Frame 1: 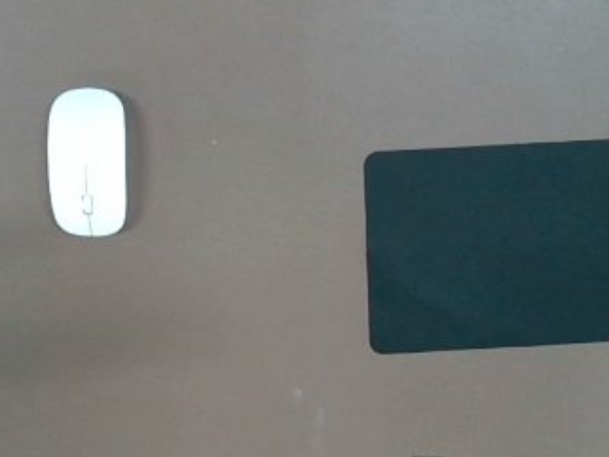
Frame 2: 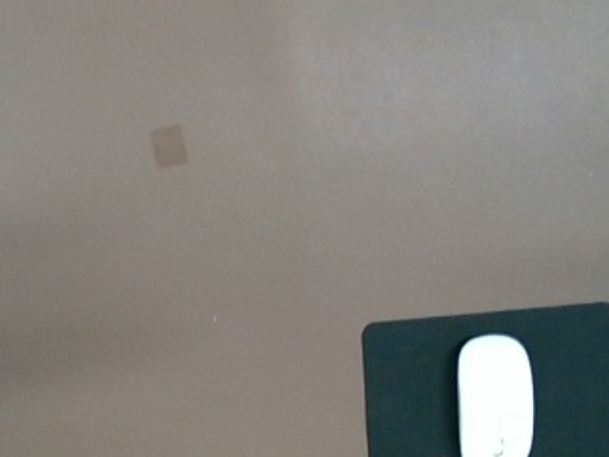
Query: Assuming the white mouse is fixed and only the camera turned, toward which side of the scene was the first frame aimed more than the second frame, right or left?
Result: right
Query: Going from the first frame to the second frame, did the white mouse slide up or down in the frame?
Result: down
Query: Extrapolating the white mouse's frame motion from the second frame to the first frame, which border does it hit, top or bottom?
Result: top
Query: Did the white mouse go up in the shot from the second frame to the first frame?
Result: yes
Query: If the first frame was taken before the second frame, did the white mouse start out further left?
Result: yes
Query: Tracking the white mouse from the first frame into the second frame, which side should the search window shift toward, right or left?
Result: right
